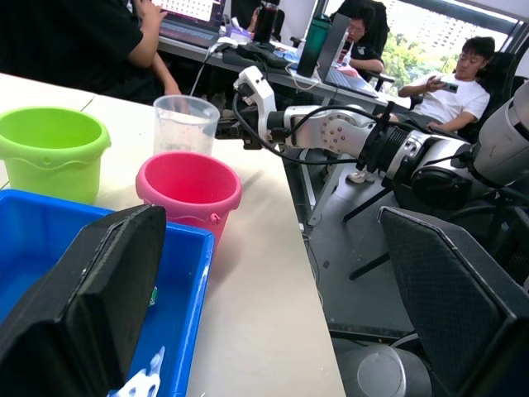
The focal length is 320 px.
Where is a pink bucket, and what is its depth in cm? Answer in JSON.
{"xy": [184, 175], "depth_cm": 38.2}
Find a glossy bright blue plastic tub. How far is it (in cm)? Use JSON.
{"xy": [39, 225], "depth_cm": 28.1}
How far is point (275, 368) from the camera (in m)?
0.29
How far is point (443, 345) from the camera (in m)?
0.07
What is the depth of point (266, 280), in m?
0.37
